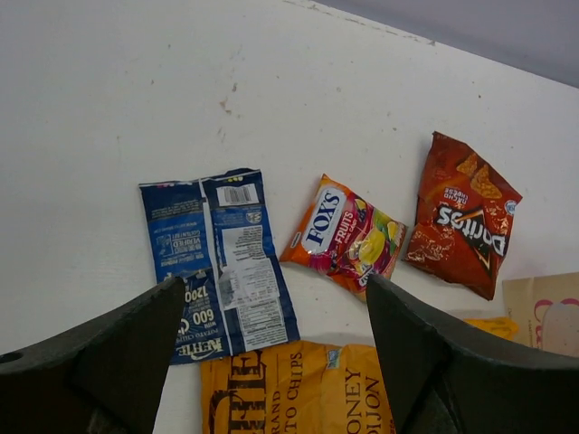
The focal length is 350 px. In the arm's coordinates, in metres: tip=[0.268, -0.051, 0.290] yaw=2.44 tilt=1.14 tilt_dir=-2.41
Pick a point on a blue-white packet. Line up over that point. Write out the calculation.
Blue-white packet: pixel (223, 323)
Spot straight below the gripper: (215, 304)
Offset right in the picture ≈ 0.010 m
Offset up in the picture ≈ -0.021 m
Picture right, in the arm's axes = (cos(yaw), sin(yaw)) = (cos(2.44), sin(2.44)) = (-0.764, 0.645)
Picture up, in the arm's axes = (-sin(yaw), cos(yaw)) = (-0.645, -0.764)
Move = offset right * picture right + offset up * picture up = 0.010 * (-0.764, 0.645) + (-0.021) * (-0.645, -0.764) = (0.006, 0.022) m
Target = tip + move = (0.268, -0.051) + (0.006, 0.022) = (0.274, -0.029) m
Distance to move = sqrt(0.006^2 + 0.022^2) = 0.023 m
Lined up to begin with (within 0.02 m)? 0.023 >= 0.02, so no
